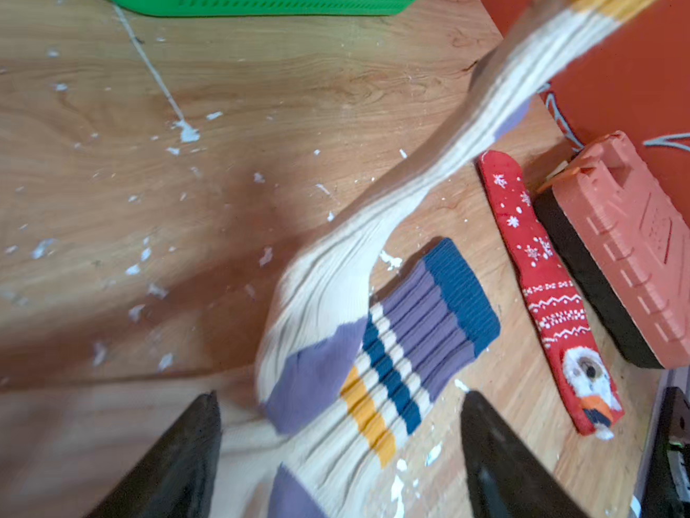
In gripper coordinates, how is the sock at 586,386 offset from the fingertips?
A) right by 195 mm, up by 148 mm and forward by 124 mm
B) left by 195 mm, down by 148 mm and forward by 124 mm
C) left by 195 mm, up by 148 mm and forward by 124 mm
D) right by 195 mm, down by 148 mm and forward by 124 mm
D) right by 195 mm, down by 148 mm and forward by 124 mm

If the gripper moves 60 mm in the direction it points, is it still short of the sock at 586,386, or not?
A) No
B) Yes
B) Yes

